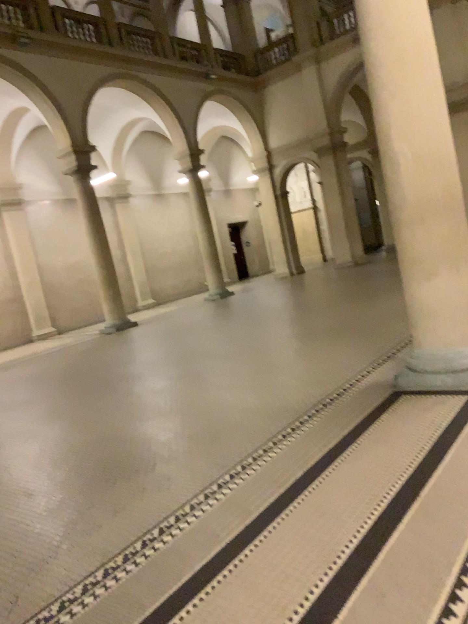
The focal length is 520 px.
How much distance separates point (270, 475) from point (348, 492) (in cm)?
61

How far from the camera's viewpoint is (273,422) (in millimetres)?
4055

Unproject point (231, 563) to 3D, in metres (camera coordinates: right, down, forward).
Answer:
(-0.01, 1.16, 2.33)

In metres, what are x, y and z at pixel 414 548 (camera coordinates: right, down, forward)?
(0.76, 1.01, 2.16)

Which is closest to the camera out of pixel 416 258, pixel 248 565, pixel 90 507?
pixel 248 565

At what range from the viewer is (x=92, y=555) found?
8.73 ft

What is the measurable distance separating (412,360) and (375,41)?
8.07 feet

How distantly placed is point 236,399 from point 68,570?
237 cm

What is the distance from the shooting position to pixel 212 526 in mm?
2693

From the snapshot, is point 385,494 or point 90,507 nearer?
point 385,494

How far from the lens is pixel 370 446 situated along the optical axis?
10.6 feet

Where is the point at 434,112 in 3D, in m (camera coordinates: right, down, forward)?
(1.46, -1.40, 3.76)

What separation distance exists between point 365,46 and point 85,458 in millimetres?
3850

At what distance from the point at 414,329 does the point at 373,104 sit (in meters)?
1.79

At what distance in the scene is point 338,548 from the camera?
7.40 ft

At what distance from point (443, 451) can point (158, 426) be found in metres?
2.42

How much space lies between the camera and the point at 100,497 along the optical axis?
3.36 m

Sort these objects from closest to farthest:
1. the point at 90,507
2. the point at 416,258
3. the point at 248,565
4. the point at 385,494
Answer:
the point at 248,565, the point at 385,494, the point at 90,507, the point at 416,258

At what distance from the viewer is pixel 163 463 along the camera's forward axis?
3709 millimetres

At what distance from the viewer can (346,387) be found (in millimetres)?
4574

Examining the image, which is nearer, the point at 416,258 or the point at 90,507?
the point at 90,507

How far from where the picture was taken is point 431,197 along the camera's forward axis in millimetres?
3902
